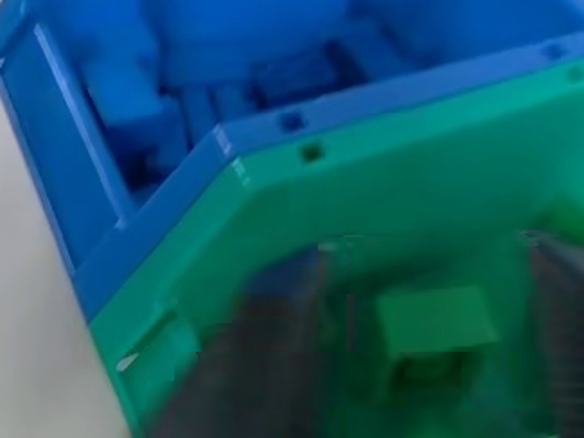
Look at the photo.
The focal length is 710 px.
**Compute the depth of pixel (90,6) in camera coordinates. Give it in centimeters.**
24.5 centimeters.

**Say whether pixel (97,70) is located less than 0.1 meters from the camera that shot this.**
No.

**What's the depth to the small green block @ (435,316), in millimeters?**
195 millimeters.

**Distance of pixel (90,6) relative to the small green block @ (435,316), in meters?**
0.152 meters.

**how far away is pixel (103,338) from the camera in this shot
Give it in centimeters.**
18.6 centimeters.

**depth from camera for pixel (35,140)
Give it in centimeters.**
22.6 centimeters.

